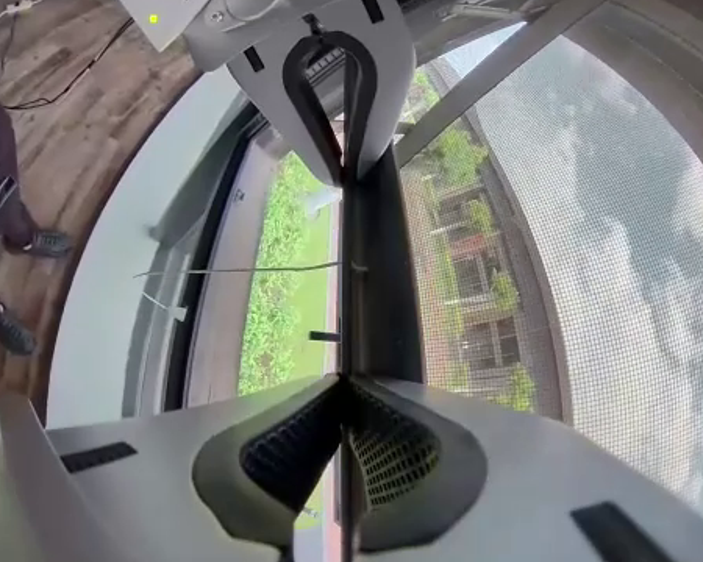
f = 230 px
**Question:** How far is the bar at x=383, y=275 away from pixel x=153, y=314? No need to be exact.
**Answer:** about 115 cm

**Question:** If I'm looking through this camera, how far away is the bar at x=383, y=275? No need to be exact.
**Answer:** about 14 cm

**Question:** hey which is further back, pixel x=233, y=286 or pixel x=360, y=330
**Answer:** pixel x=233, y=286

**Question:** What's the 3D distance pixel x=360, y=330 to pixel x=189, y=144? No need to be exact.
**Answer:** about 153 cm

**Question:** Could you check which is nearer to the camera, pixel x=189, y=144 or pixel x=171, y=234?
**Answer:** pixel x=171, y=234

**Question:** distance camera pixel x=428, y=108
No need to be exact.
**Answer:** about 40 cm

